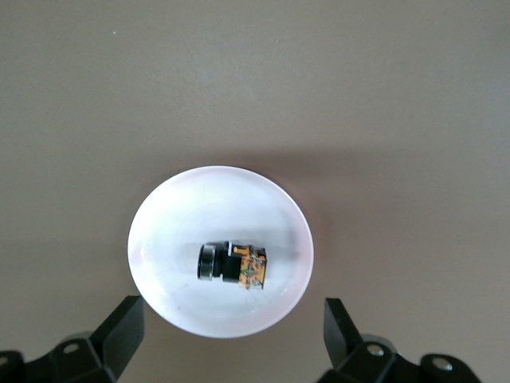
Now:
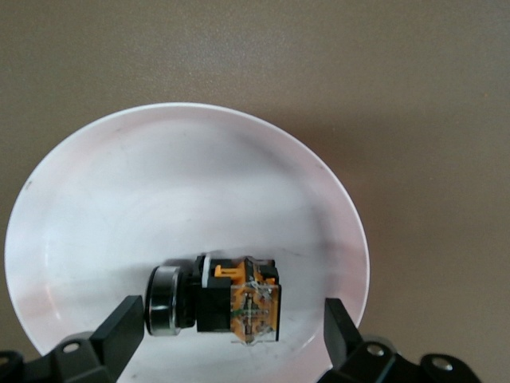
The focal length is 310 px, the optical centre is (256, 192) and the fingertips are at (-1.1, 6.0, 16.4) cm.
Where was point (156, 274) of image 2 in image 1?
[204, 248]
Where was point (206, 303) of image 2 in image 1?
[228, 265]
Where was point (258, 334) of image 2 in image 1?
[253, 284]
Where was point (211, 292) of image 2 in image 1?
[232, 259]
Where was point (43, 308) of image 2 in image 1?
[139, 261]
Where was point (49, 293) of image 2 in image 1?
[142, 253]
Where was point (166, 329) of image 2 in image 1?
[207, 277]
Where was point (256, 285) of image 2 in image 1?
[254, 257]
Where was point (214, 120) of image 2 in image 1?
[240, 174]
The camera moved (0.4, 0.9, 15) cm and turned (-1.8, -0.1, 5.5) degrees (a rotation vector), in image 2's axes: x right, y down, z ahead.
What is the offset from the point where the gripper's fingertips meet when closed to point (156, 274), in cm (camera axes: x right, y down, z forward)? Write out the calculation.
Match in image 1: (204, 248)
Lens distortion: small
Corrected for the turn = (204, 248) rotated by (1.8, 0.1, -5.5) degrees = (210, 243)
Shift in x = 210 - 156 = 54 px
Pixels from centre = 210 - 256 = -46 px
Depth = (focal length * move right - pixels from centre * move ahead) / shift = (310 * 0.4 - (-46) * 15) / 54 = (124 - (-690)) / 54 = 814 / 54 = 15.1 cm
Right of the camera = (x - centre x) * depth / focal length = (156 - 256) * 15.1 / 310 = -4.9 cm
Down from the camera = (y - centre y) * depth / focal length = (274 - 192) * 15.1 / 310 = 4.0 cm
Offset = (right, down, depth) - fingertips = (-4.9, 4.0, 15.1) - (-1.1, 6.0, 16.4) = (-3.8, -2.0, -1.3) cm
Is that point where the fingertips would close? no
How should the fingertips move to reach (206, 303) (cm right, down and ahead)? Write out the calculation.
Match in image 1: (228, 265)
Lens distortion: small
Corrected for the turn = (228, 265) rotated by (1.8, 0.1, -5.5) degrees = (235, 257)
Shift in y = 257 - 303 = -46 px
Pixels from centre = 257 - 192 = 65 px
Depth = (focal length * move down - pixels from centre * move ahead) / shift = (310 * 0.9 - 65 * 15) / (-46) = (279 - 975) / (-46) = -696 / (-46) = 15.1 cm
Right of the camera = (x - centre x) * depth / focal length = (206 - 256) * 15.1 / 310 = -2.4 cm
Down from the camera = (y - centre y) * depth / focal length = (303 - 192) * 15.1 / 310 = 5.4 cm
Offset = (right, down, depth) - fingertips = (-2.4, 5.4, 15.1) - (-1.1, 6.0, 16.4) = (-1.3, -0.6, -1.3) cm
Is that point where the fingertips would close? yes
